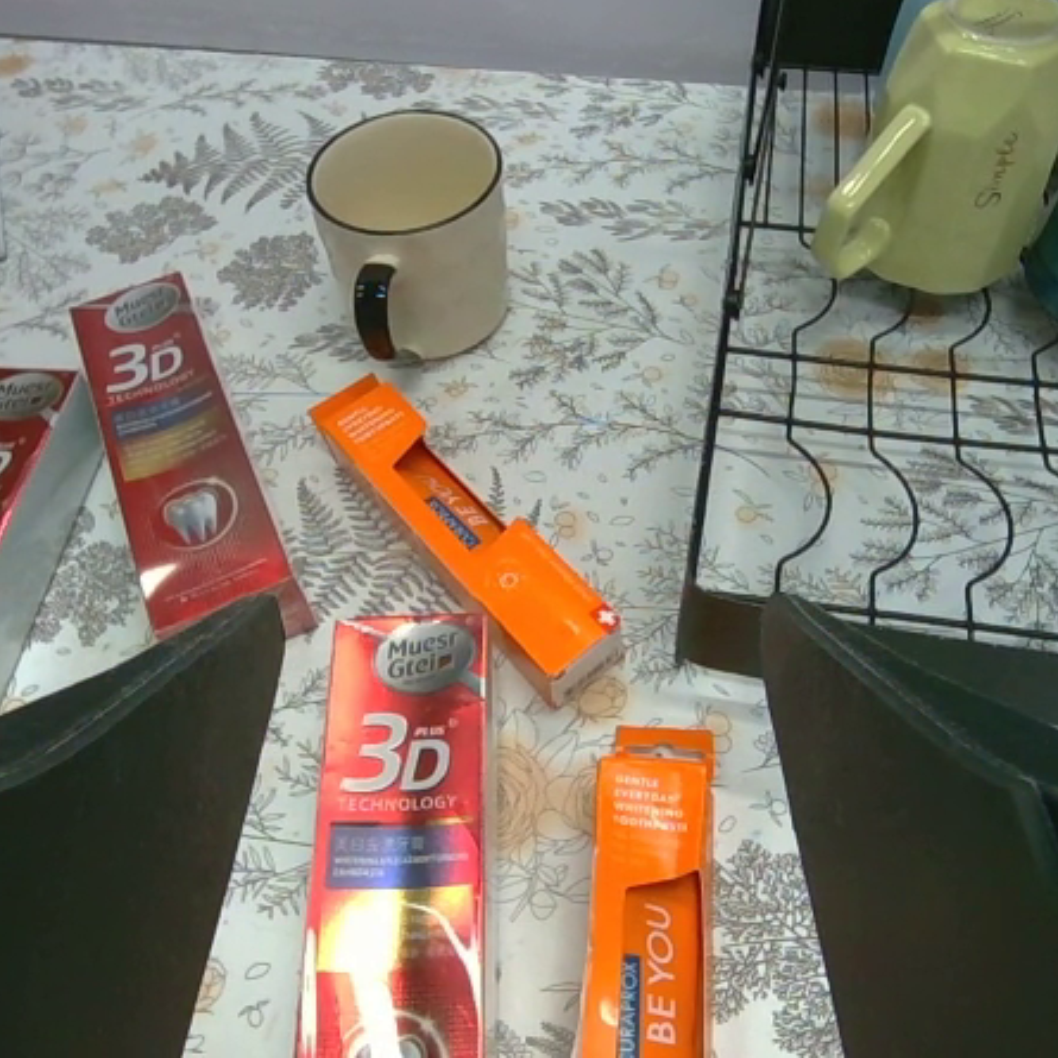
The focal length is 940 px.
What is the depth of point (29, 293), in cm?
51.4
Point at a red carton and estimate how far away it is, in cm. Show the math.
Location: (200, 524)
Endpoints: (120, 496), (244, 448)
Apparent size = √((244 − 120)² + (496 − 448)²) = 133 px
Physical size ≈ 5.3 cm
Distance from the camera = focal length × physical size ÷ apparent size = 940 × 5.3 ÷ 133 = 37.5 cm
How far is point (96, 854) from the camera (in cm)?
8.7
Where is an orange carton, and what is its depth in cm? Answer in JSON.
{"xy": [650, 902], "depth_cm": 29.8}
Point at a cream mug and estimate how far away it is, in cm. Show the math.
Location: (407, 189)
Endpoints: (400, 113), (416, 357)
Apparent size = √((416 − 400)² + (357 − 113)²) = 245 px
Physical size ≈ 11.6 cm
Distance from the camera = focal length × physical size ÷ apparent size = 940 × 11.6 ÷ 245 = 44.5 cm
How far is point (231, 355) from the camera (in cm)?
47.8
